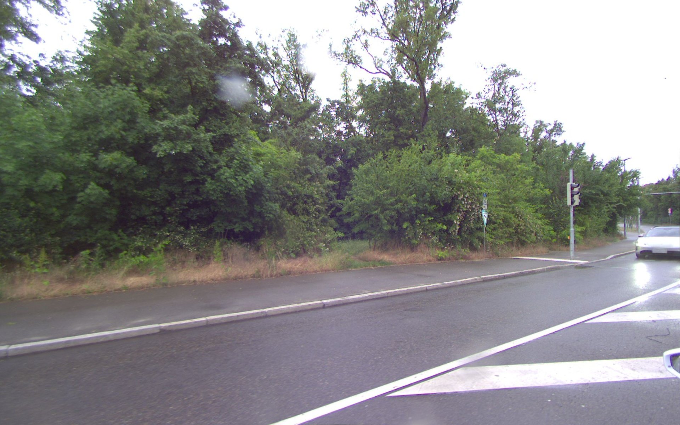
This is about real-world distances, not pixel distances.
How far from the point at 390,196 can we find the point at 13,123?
11.2 meters

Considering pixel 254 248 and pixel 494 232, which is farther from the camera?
pixel 494 232

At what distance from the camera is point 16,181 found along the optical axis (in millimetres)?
8206

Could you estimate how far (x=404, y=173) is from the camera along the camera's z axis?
50.8 ft

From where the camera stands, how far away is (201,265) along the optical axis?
10938 millimetres

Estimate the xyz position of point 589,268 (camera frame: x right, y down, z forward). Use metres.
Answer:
(8.08, 1.69, 11.40)

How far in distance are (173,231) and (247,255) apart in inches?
95.4

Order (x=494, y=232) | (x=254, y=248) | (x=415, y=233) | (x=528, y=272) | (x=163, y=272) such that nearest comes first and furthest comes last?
(x=163, y=272) < (x=528, y=272) < (x=254, y=248) < (x=415, y=233) < (x=494, y=232)

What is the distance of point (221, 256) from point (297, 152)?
450 centimetres

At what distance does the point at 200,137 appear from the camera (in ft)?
32.5

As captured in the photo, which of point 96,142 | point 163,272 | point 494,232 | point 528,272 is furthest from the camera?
point 494,232

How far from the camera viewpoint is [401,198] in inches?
594

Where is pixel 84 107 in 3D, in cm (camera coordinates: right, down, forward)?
(-688, -275, 931)

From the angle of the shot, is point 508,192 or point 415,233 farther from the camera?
point 508,192

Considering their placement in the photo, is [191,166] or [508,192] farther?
[508,192]

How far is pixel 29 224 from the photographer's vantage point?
353 inches

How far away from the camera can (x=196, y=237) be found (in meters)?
11.9

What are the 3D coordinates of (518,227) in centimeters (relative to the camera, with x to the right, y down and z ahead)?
(893, 61, 1773)

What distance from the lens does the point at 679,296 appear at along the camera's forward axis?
6988mm

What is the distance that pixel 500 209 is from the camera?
16950mm

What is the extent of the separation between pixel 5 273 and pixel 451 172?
1429 centimetres

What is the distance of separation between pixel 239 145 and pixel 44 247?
19.3ft

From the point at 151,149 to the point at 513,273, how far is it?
37.2 feet
